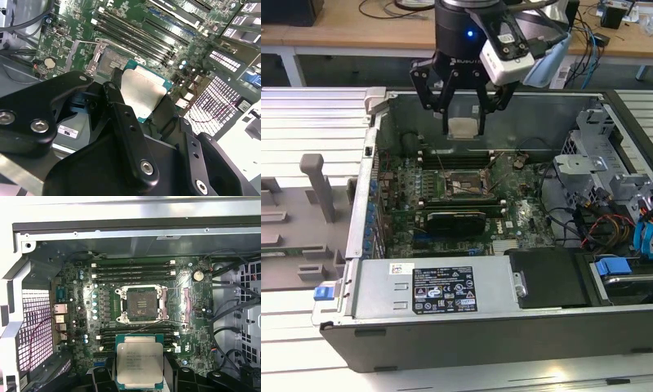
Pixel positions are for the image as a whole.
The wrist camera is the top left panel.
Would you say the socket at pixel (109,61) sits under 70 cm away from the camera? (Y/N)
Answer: Y
